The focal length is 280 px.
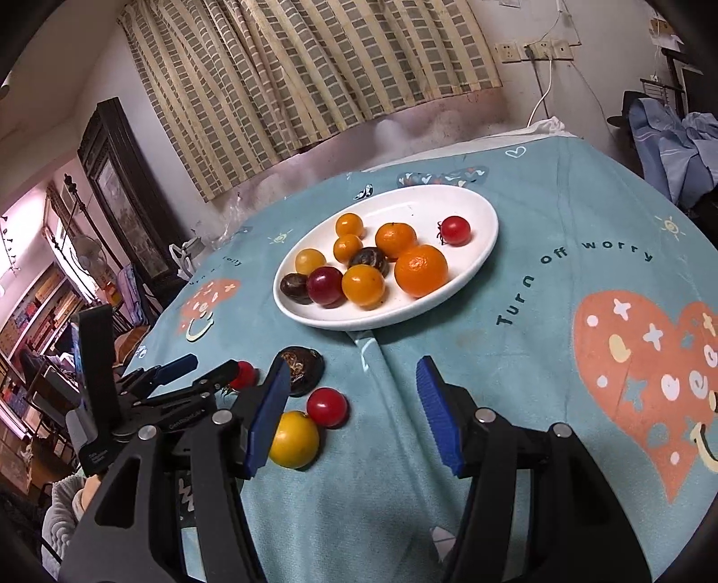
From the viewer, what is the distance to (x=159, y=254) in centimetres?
139.5

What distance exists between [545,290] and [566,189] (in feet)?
0.543

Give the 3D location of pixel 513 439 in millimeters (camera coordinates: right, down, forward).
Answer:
(45, 41, 60)

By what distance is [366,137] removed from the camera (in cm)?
100.0

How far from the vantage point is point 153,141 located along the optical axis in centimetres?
110.1

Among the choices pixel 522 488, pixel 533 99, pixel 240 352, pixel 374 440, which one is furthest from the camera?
pixel 533 99

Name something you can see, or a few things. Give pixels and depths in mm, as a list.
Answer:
- yellow fruit [294,440]: 155 mm
- teal printed tablecloth [561,314]: 151 mm
- white oval plate [359,323]: 202 mm
- stemmed red tomato [245,375]: 241 mm
- dark brown fruit [301,370]: 211 mm

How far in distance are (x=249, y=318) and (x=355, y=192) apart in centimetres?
35.0

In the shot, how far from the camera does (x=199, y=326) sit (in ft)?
1.228

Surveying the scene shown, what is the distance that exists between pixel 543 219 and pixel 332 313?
229 mm

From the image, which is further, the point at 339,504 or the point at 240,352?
the point at 240,352

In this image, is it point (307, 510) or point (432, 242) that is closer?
point (307, 510)

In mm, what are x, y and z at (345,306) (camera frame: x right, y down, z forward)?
(-10, 14, 271)

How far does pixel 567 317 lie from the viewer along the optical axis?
147mm

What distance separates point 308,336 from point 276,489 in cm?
15.1

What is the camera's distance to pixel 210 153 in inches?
41.02

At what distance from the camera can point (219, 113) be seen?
97.6 centimetres

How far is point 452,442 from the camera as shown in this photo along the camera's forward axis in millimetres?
69
